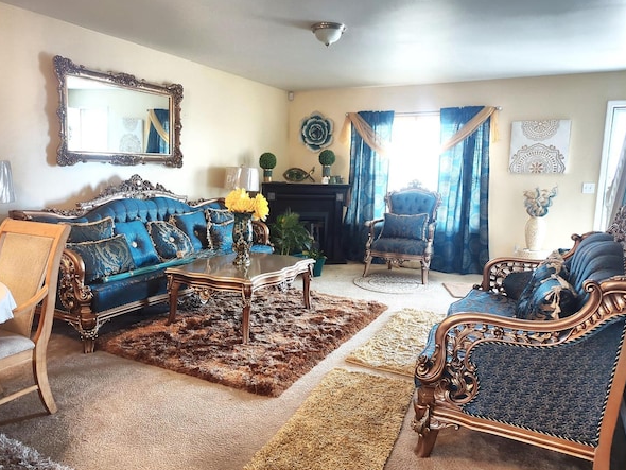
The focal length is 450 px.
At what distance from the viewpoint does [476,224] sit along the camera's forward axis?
5631 mm

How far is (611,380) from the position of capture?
1.64 m

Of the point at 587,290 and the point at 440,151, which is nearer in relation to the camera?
the point at 587,290

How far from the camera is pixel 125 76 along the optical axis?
13.1 feet

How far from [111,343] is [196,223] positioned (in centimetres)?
163

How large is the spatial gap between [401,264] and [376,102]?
87.4 inches

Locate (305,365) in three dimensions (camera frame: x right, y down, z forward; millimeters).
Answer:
(-51, 816, 2842)

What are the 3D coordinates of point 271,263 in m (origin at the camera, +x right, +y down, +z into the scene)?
(-0.34, 0.23, 3.61)

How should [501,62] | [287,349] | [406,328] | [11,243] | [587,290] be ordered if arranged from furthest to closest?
1. [501,62]
2. [406,328]
3. [287,349]
4. [11,243]
5. [587,290]

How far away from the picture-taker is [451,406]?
194 centimetres

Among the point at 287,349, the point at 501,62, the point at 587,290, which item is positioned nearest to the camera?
the point at 587,290

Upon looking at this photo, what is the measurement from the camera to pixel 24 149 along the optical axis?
10.8 ft

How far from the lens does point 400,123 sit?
5.98m

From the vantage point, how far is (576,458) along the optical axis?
2.03 metres

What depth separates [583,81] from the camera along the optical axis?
5.02m

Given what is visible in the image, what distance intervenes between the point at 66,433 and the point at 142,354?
0.84 m

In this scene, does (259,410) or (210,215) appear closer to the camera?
(259,410)

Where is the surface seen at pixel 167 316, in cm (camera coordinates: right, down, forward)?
(-119, 67, 369)

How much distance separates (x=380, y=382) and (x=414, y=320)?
1201 millimetres

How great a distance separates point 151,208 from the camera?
4136 millimetres

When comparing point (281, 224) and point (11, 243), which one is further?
point (281, 224)

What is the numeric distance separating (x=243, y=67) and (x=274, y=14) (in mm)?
1908

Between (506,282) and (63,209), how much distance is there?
11.2ft
